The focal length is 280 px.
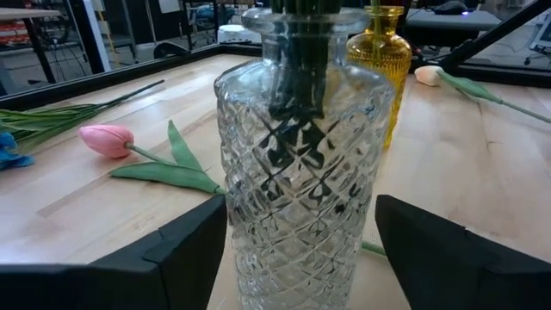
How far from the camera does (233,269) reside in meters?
0.16

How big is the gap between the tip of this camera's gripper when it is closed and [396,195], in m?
0.14

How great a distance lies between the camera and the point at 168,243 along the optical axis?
67 millimetres

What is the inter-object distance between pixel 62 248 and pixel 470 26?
940mm

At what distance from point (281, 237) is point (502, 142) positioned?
1.046ft

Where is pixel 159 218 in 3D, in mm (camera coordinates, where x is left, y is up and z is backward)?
(84, -43, -198)

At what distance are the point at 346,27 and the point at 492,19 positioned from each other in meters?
1.00

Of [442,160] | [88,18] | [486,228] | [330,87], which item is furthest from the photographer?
[88,18]

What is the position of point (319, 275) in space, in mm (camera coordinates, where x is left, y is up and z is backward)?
(-15, -43, -101)

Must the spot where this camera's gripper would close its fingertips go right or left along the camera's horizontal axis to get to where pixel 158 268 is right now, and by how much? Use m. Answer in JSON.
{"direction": "left", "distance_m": 0.035}

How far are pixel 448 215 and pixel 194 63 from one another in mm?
570

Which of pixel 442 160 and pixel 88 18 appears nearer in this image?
pixel 442 160

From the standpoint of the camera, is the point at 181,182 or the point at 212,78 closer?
the point at 181,182

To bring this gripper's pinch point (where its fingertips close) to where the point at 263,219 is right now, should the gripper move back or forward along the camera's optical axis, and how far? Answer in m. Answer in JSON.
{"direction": "back", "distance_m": 0.021}

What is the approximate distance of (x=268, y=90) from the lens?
7.4 centimetres

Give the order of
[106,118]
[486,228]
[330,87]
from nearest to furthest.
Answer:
[330,87] < [486,228] < [106,118]

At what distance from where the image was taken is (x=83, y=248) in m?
0.17

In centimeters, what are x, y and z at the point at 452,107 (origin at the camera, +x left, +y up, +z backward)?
(-24.1, 7.0, -38.2)

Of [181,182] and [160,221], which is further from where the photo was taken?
[181,182]

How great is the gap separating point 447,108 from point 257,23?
1.282ft

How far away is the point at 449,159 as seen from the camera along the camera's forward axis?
265 mm

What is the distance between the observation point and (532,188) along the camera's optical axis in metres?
0.23

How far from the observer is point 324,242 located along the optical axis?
9.1 cm

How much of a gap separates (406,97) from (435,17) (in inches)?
23.90

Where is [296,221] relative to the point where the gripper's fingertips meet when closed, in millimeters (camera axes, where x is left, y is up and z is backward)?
(4, -1, 23)

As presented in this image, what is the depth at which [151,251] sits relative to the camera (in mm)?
63

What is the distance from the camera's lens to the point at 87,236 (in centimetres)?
18.3
